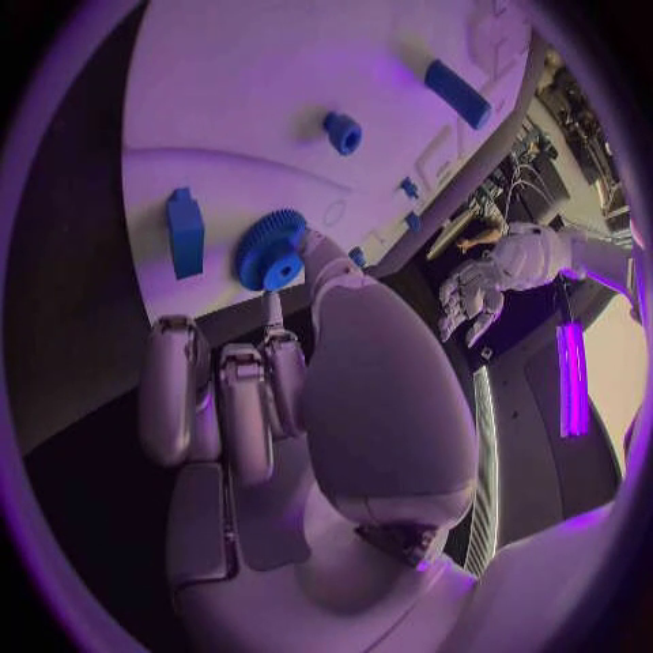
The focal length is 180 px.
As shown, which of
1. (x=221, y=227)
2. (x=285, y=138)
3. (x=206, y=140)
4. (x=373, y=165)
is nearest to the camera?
(x=206, y=140)

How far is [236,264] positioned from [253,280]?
0.053 ft

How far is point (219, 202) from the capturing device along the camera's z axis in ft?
0.251

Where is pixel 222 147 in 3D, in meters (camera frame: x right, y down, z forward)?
(-0.039, -0.057, 0.053)

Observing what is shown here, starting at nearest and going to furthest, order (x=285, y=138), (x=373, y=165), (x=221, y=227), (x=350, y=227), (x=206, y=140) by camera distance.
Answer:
(x=206, y=140), (x=285, y=138), (x=221, y=227), (x=373, y=165), (x=350, y=227)

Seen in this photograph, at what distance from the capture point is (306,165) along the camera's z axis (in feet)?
0.290

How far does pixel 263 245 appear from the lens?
108 mm

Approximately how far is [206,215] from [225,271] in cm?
4.6

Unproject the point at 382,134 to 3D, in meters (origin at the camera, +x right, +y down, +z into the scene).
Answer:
(0.043, -0.107, 0.096)

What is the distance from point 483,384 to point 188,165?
2710 millimetres

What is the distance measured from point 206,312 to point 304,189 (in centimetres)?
11.1

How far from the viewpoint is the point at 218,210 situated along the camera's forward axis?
79 mm

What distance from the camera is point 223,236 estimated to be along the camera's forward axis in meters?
0.095

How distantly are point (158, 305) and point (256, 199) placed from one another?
8.4 centimetres

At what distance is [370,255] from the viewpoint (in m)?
0.318

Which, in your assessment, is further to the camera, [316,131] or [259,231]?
[259,231]

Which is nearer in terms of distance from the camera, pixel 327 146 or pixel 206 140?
pixel 206 140

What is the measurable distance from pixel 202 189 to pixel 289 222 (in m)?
0.057

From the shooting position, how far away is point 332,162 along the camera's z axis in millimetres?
97

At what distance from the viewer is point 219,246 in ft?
0.324

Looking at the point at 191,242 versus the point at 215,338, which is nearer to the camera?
the point at 191,242

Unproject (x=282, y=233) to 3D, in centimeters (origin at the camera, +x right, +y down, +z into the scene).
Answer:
(-2.5, -4.8, 11.2)

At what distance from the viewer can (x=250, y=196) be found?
0.285ft
